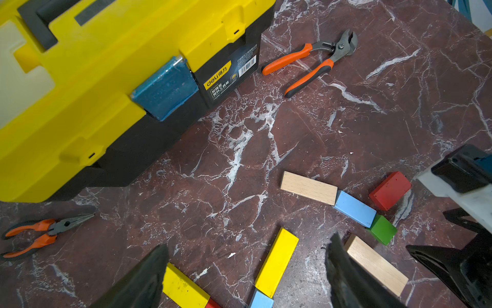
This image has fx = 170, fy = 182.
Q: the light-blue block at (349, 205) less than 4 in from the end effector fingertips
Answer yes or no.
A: no
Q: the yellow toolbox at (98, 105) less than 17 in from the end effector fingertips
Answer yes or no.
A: yes
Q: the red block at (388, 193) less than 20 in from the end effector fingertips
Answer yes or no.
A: yes
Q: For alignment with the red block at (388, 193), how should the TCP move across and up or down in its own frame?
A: 9.2 in to the right; 3.7 in down
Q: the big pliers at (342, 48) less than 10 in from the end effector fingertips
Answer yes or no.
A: no
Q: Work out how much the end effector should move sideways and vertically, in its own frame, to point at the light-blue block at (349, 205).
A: 6.6 in to the right; 4.3 in down
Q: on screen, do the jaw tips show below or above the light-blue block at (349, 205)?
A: below
